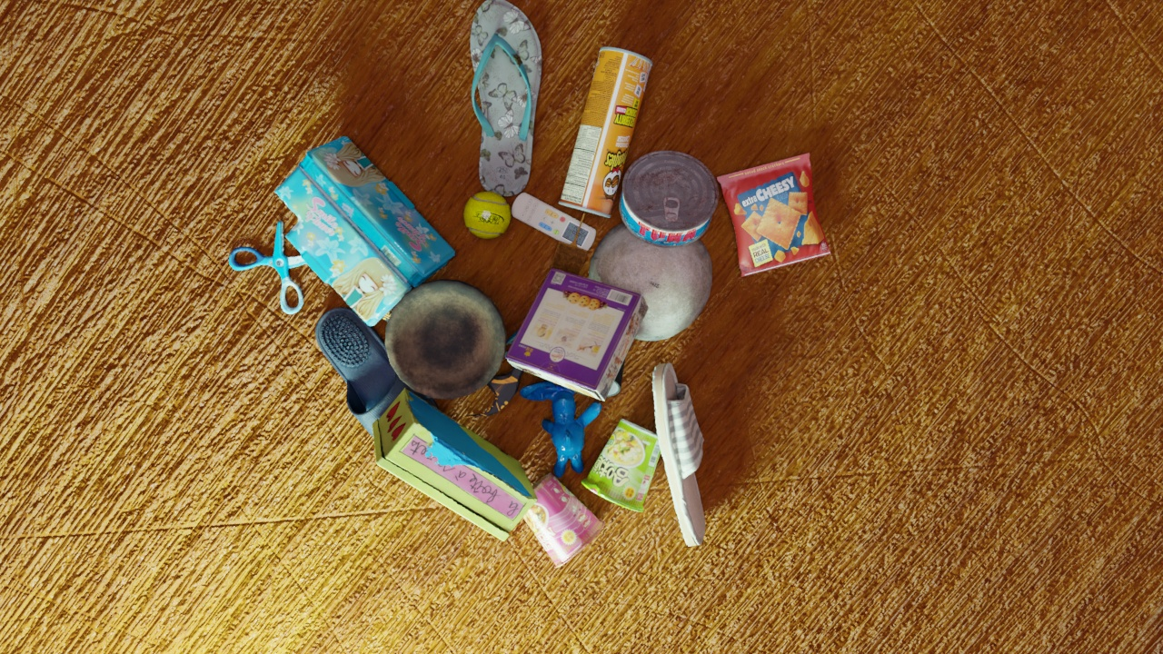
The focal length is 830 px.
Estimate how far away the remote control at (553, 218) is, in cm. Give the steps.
Edge pixels: (513, 202), (593, 243)
Real size across the view ≈ 12.8 cm
Size in pixels = √((593 − 513)² + (243 − 202)²) = 90 px
Depth = focal length × real size / size in pixels = 830 × 12.8 / 90 = 118.0 cm
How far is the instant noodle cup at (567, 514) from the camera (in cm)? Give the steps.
Edge pixels: (534, 487), (590, 543)
Real size across the view ≈ 11.3 cm
Size in pixels = √((590 − 534)² + (543 − 487)²) = 79 px
Depth = focal length × real size / size in pixels = 830 × 11.3 / 79 = 118.7 cm
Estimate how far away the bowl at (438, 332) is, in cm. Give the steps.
Edge pixels: (384, 339), (506, 339)
Real size across the view ≈ 16.6 cm
Size in pixels = 506 − 384 = 122 px
Depth = focal length × real size / size in pixels = 830 × 16.6 / 122 = 112.9 cm
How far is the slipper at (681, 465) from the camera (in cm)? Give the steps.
Edge pixels: (659, 364), (702, 541)
Real size across the view ≈ 25.7 cm
Size in pixels = √((702 − 659)² + (541 − 364)²) = 182 px
Depth = focal length × real size / size in pixels = 830 × 25.7 / 182 = 117.2 cm
